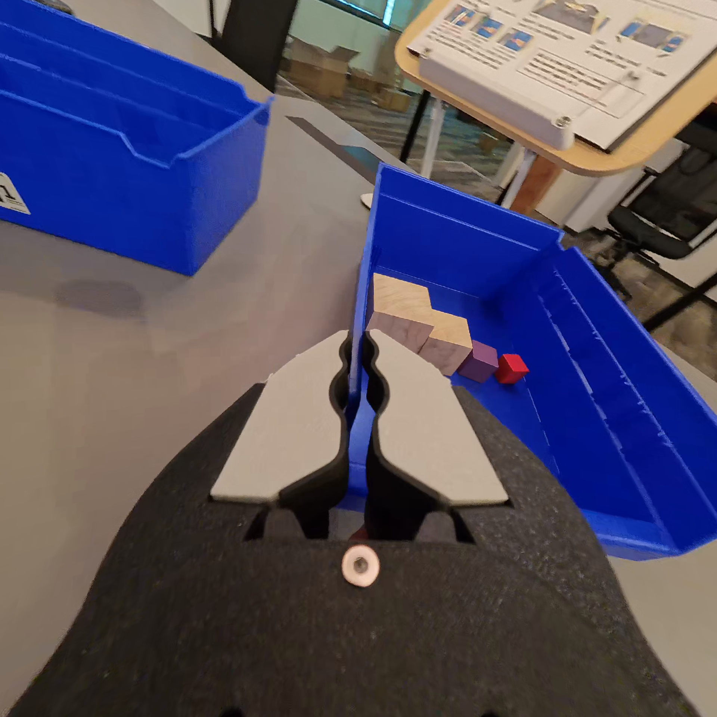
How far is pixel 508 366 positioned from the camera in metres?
0.275

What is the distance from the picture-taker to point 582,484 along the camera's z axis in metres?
0.221

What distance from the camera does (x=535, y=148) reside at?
12.62 inches

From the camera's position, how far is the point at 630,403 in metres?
0.209

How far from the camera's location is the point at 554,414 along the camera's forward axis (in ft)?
0.852

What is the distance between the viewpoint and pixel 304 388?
9.2 centimetres

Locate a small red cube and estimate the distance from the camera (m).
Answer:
[512, 368], 0.272 m

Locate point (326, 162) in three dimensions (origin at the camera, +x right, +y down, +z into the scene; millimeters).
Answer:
(-58, -350, 537)

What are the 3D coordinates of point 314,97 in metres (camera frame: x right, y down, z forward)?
(-0.567, -3.378, 3.890)

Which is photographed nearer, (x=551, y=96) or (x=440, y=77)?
(x=551, y=96)

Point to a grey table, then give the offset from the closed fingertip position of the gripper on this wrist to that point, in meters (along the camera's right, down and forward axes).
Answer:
(174, 329), offset (-0.138, -0.011, 0.082)

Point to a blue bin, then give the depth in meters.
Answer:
[582,349], 0.256 meters

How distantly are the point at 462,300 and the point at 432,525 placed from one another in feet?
1.126

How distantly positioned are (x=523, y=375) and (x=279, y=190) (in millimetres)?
388

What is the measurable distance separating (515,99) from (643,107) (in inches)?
4.57

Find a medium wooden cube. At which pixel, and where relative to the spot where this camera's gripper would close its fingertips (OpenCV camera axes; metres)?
[448,341], offset (0.070, -0.003, 0.095)

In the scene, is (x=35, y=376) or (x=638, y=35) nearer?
(x=35, y=376)

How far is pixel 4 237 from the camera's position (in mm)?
232

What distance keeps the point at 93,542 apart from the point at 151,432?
5.6 cm

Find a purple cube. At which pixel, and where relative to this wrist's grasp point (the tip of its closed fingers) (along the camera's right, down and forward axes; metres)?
[479, 360], offset (0.104, 0.012, 0.117)

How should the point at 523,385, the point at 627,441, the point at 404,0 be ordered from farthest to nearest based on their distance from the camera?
the point at 404,0, the point at 523,385, the point at 627,441

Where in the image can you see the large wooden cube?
(401, 306)

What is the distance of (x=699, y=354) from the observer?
2.298 meters
